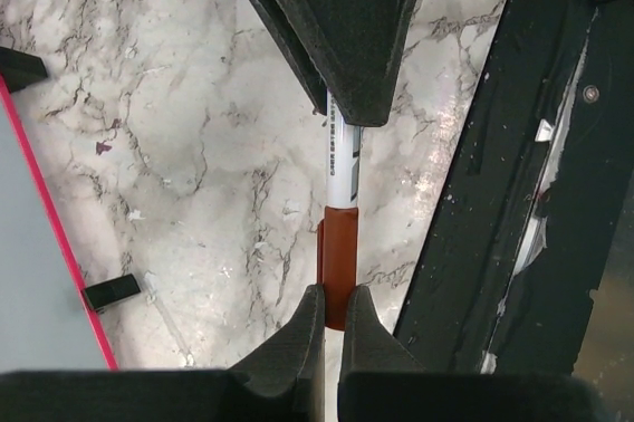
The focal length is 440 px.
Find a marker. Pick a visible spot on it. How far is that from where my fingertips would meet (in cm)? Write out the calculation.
Where the fingertips would meet: pixel (341, 295), depth ≈ 14.9 cm
Marker: pixel (338, 228), depth ≈ 13.7 cm
Ahead = object depth − fingertip depth = 13.7 − 14.9 = -1.2 cm
Right of the fingertips ≈ 0.0 cm
Down from the fingertips ≈ -2.2 cm
Straight-line distance = √(ahead² + right² + down²) = √((-1.2)² + 0.0² + (-2.2)²) = 2.5 cm
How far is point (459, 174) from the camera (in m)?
0.292
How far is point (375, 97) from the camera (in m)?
0.121
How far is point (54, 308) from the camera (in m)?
0.225
